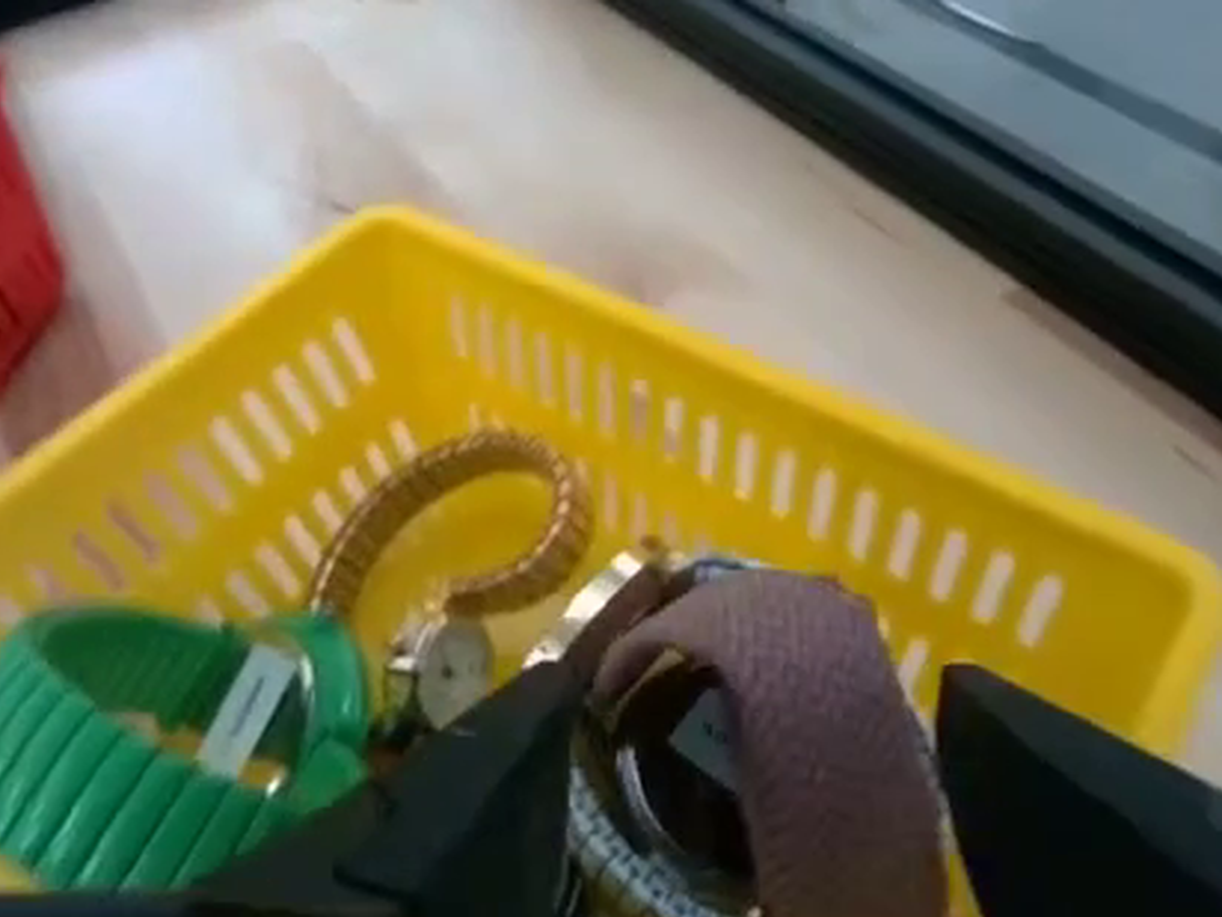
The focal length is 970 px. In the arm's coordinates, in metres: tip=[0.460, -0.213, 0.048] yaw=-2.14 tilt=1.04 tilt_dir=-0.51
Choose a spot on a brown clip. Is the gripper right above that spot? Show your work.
Brown clip: pixel (820, 779)
Spot straight below the gripper: (758, 704)
Error right in the picture ~ 0.005 m
Error up in the picture ~ -0.010 m
Picture right, in the arm's axes = (cos(yaw), sin(yaw)) = (cos(-2.14), sin(-2.14)) = (-0.539, -0.842)
Picture up, in the arm's axes = (-sin(yaw), cos(yaw)) = (0.842, -0.539)
Move = error right * picture right + error up * picture up = 0.005 * (-0.539, -0.842) + (-0.010) * (0.842, -0.539) = (-0.011, 0.001) m
Goal = tip + move = (0.460, -0.213) + (-0.011, 0.001) = (0.449, -0.212) m
Distance to move = sqrt((-0.011)**2 + 0.001**2) = 0.011 m
Lined up (within 0.02 m)? 0.011 < 0.02, so yes
